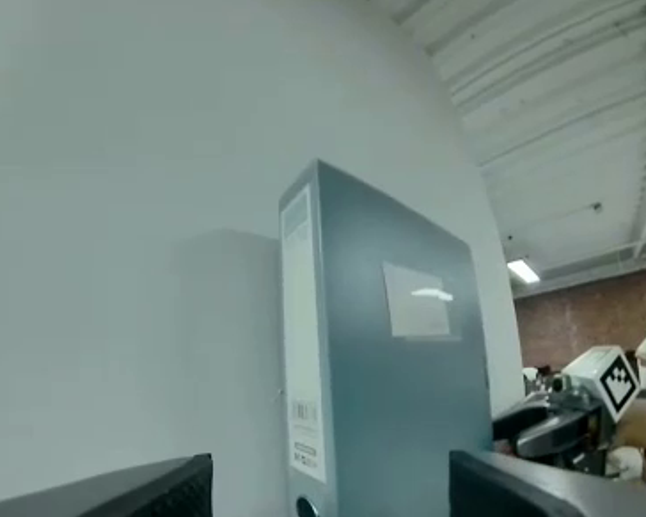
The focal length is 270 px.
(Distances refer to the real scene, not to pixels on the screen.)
- the spot at x=412, y=313 distance from the spot at x=295, y=501: 17 centimetres
- the spot at x=197, y=155 depth estimate: 26 centimetres
- deeper of the spot at x=412, y=313 and the spot at x=307, y=256: the spot at x=412, y=313
- nearest pick (the spot at x=217, y=386, the spot at x=295, y=501): the spot at x=295, y=501
- nearer of the spot at x=254, y=496 and the spot at x=394, y=466: the spot at x=394, y=466
